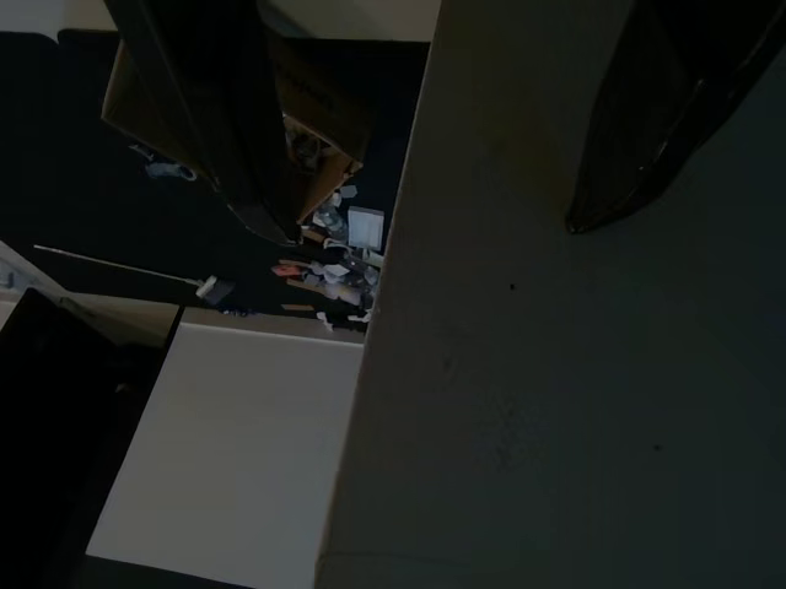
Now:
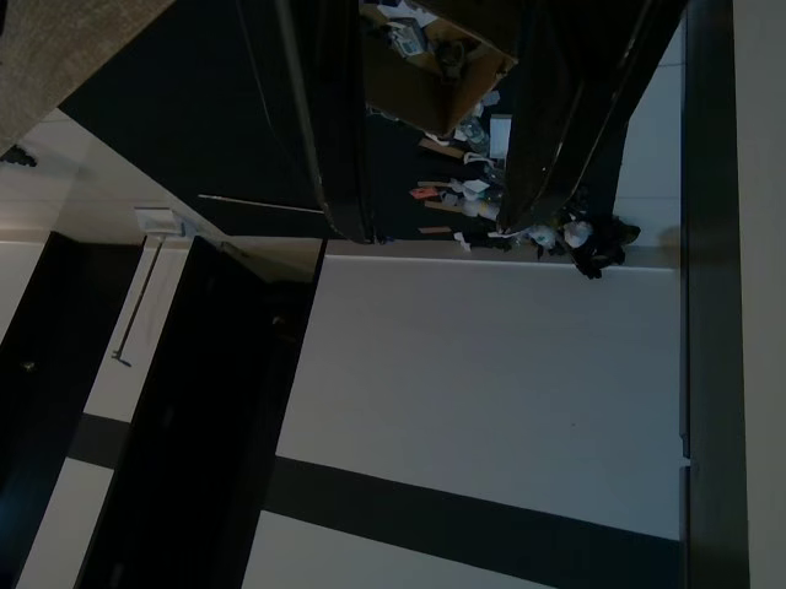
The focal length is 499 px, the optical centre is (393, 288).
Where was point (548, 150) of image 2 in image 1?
on the gripper
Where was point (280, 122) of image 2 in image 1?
on the gripper
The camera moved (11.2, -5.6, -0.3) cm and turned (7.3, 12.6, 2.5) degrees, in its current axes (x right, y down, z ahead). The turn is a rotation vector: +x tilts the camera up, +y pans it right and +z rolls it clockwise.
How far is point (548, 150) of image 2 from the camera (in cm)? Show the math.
In image 1: it moves with the camera, so can't triangulate
Depth ≈ 7.6 cm
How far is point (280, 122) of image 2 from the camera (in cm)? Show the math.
In image 1: it moves with the camera, so can't triangulate
Depth ≈ 7.0 cm
